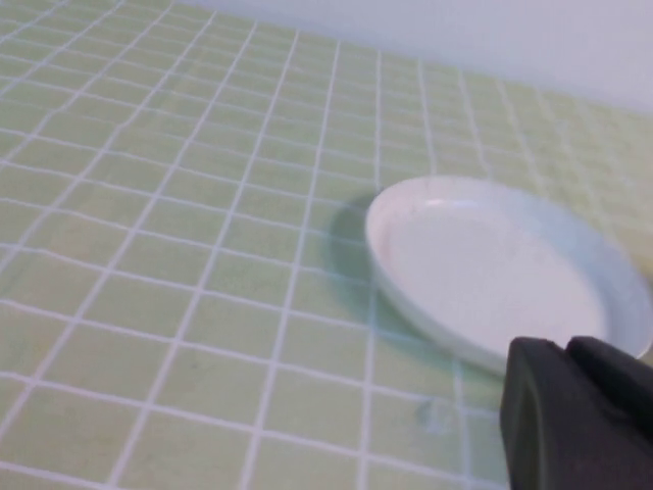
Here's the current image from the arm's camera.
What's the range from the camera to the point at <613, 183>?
57.0 centimetres or so.
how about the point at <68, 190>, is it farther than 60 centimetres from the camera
no
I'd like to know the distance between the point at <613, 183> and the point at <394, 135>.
Straight line: 20.8 centimetres.
